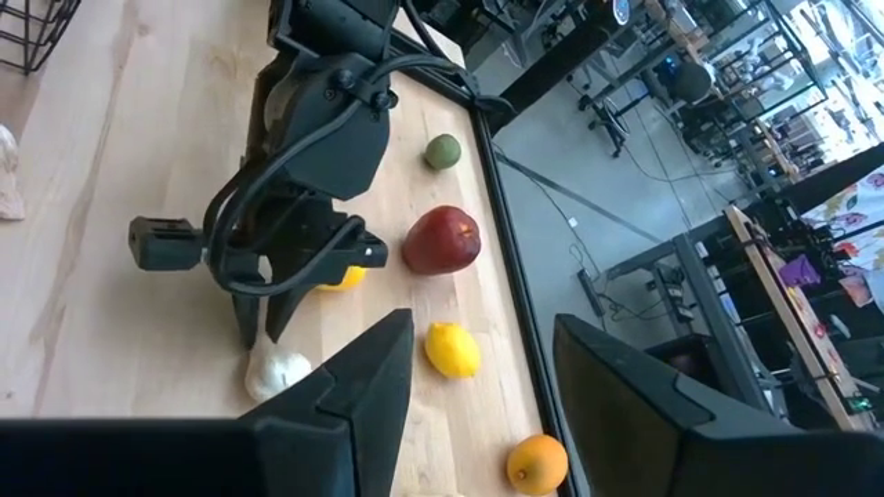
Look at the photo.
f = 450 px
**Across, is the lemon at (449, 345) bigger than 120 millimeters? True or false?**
false

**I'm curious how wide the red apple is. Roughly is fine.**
Around 86 millimeters across.

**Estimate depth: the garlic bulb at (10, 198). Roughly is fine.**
Somewhere near 290 millimeters.

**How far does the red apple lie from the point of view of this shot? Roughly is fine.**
Approximately 484 millimeters.

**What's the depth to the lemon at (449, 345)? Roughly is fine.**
It's about 464 millimeters away.

